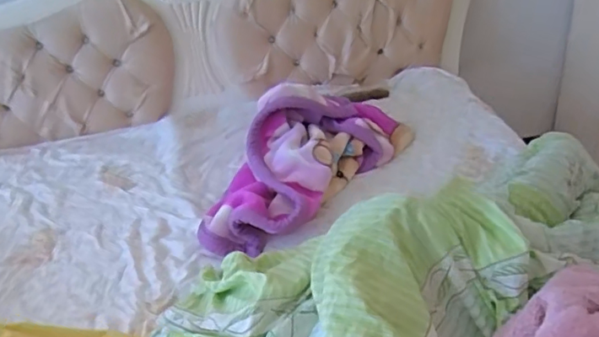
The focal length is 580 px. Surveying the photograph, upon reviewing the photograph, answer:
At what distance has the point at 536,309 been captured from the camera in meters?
0.892

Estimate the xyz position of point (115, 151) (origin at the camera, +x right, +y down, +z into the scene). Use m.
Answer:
(-0.579, -0.054, 1.812)

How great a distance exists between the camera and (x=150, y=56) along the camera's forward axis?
1.867 m

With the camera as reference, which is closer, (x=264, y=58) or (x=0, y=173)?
(x=0, y=173)

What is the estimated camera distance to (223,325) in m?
1.024

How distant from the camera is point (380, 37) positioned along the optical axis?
6.477 feet

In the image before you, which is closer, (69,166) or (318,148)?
(318,148)

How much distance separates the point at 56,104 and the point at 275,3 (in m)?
0.775

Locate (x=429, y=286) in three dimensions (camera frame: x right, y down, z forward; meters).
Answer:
(0.218, 0.199, 0.971)

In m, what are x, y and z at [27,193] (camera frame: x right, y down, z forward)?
(-0.778, 0.071, 1.650)

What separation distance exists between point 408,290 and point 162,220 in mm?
805

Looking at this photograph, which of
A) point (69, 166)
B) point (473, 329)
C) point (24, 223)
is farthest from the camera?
point (69, 166)

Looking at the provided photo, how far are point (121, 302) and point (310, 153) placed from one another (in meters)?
0.587

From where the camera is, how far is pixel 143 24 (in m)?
1.814

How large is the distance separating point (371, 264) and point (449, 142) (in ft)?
2.805

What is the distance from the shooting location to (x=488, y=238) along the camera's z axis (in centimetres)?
98.4

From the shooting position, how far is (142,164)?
1746mm

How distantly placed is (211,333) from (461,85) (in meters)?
1.288

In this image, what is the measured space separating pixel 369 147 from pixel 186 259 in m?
0.588

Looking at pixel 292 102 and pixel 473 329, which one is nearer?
pixel 473 329

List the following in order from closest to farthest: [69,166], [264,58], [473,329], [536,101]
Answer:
1. [473,329]
2. [69,166]
3. [264,58]
4. [536,101]

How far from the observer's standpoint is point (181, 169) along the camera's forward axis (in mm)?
1702

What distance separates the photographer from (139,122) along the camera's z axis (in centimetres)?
195.3
